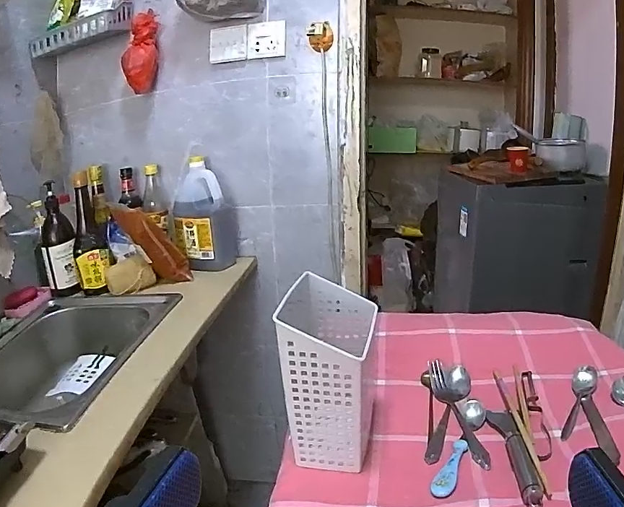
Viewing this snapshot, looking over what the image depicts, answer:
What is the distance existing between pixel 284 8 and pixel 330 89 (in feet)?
0.73

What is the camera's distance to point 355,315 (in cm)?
46.0

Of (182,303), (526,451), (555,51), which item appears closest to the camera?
(526,451)

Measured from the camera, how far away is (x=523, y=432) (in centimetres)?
40.3

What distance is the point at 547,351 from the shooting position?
21.73 inches

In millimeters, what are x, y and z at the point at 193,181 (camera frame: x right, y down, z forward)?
(-261, -162, 953)

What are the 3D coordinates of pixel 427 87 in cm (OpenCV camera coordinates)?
(55.8, -87.7, 214.1)

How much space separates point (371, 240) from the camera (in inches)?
81.22

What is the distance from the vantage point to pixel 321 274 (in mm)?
1053

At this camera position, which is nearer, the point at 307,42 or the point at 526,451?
the point at 526,451

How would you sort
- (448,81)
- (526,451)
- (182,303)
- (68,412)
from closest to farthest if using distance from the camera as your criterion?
(526,451) < (68,412) < (182,303) < (448,81)

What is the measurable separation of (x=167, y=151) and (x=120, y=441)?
0.73m

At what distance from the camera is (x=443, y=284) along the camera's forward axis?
170.7 centimetres

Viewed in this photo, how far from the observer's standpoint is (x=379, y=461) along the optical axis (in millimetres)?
412

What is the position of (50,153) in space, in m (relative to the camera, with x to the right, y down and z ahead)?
(-0.666, -0.274, 0.973)

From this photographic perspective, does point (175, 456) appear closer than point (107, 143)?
Yes

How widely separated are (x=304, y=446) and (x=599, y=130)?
1.56 m

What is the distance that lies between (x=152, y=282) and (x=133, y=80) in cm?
45.4

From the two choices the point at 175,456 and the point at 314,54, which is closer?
the point at 175,456

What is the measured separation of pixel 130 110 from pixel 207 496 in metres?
1.08

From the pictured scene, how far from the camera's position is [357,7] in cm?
87.2

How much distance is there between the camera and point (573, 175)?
4.329 ft

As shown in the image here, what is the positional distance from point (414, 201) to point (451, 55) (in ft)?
2.63
